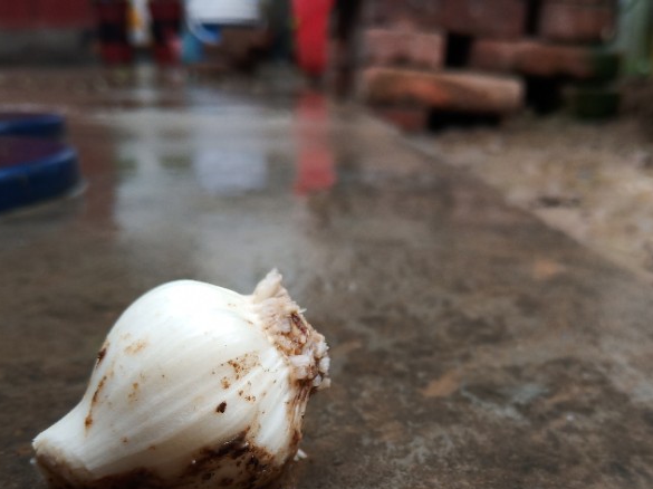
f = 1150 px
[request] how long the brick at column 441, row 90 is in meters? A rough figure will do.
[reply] 0.2 meters
